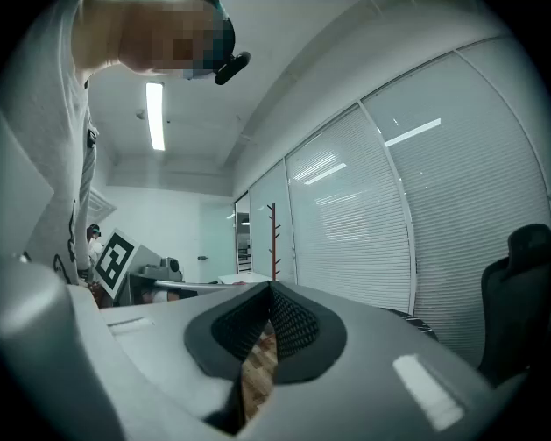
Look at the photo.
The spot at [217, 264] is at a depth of 3082 millimetres.
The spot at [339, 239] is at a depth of 1127 millimetres.
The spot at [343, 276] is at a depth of 1065 millimetres.
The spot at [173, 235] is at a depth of 2665 millimetres.
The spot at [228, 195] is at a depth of 3527 millimetres.
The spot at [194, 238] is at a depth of 2912 millimetres.
